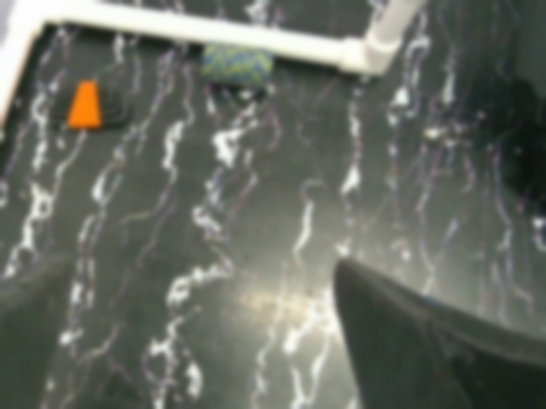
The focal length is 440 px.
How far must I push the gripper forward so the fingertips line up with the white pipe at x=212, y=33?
348 millimetres
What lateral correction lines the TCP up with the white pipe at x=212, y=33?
7 millimetres right
